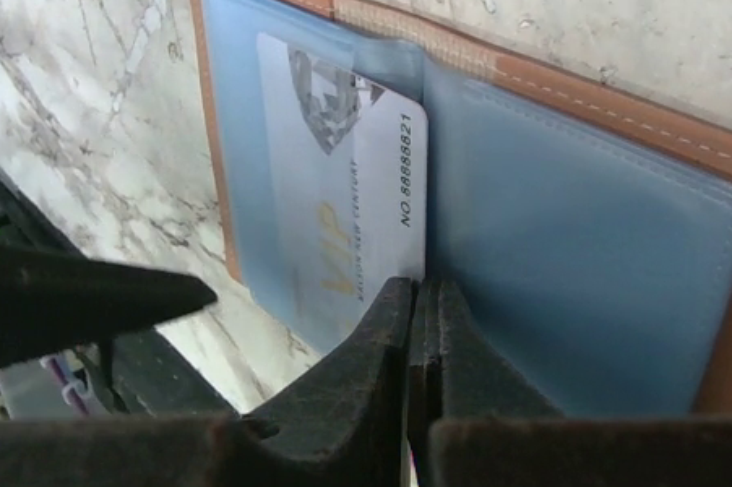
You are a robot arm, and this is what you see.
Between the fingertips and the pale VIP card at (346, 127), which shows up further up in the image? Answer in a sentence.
The pale VIP card at (346, 127) is further up in the image.

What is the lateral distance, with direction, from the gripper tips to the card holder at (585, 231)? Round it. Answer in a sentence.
The lateral offset of the card holder at (585, 231) from the gripper fingertips is 3 centimeters to the right.

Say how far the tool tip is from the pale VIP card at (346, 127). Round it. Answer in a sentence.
Measured at the fingertips, my distance to the pale VIP card at (346, 127) is 4 centimeters.

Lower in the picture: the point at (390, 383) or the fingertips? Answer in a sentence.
The point at (390, 383) is lower in the picture.

